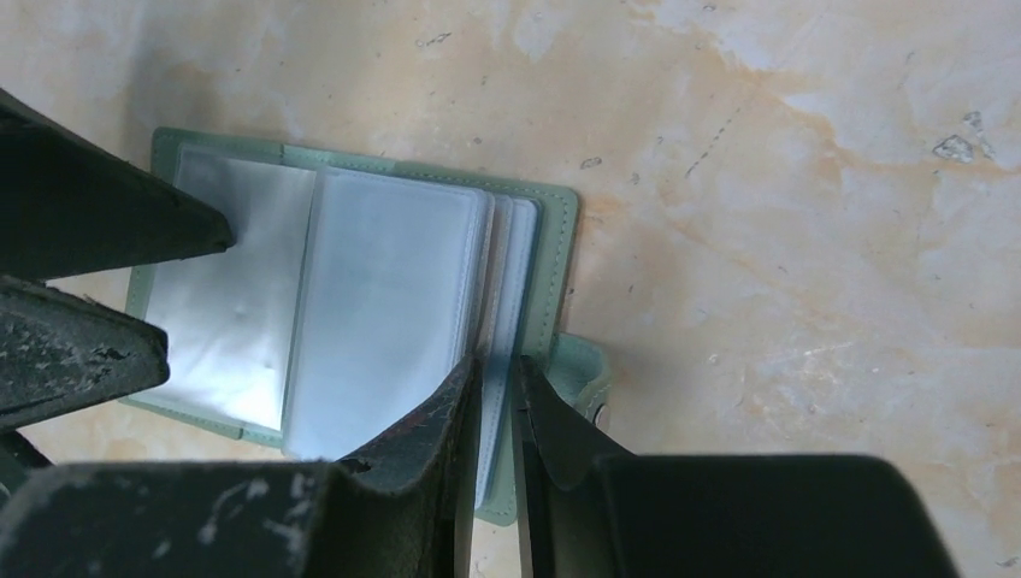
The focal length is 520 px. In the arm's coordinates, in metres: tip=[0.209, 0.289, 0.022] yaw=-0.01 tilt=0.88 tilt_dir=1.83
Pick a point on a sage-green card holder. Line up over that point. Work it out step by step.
Sage-green card holder: at (572, 358)
Spot straight below the gripper: (503, 360)
Error right in the picture ≈ 0.020 m
Error up in the picture ≈ 0.001 m
Picture right, in the arm's axes = (cos(yaw), sin(yaw)) = (cos(-0.01), sin(-0.01)) = (1.000, -0.010)
Picture up, in the arm's axes = (-sin(yaw), cos(yaw)) = (0.010, 1.000)
Move = error right × picture right + error up × picture up = 0.020 × (1.000, -0.010) + 0.001 × (0.010, 1.000) = (0.020, 0.001) m
Target = tip + move = (0.209, 0.289) + (0.020, 0.001) = (0.229, 0.290) m
Length of the move = √(0.020² + 0.001²) = 0.02002 m
Already lined up (within 0.02 m)? 0.02002 ≥ 0.02, so no
